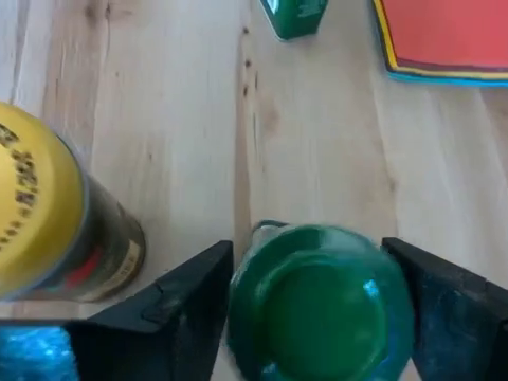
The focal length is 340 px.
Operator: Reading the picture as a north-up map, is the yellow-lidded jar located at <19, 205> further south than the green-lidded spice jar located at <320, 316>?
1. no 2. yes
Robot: 1
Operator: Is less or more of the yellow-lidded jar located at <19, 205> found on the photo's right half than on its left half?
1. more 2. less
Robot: 2
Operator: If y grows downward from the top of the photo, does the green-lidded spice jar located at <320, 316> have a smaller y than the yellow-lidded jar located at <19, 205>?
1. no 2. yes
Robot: 1
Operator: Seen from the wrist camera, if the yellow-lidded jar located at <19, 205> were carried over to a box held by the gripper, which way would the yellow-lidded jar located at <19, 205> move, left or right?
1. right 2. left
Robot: 1
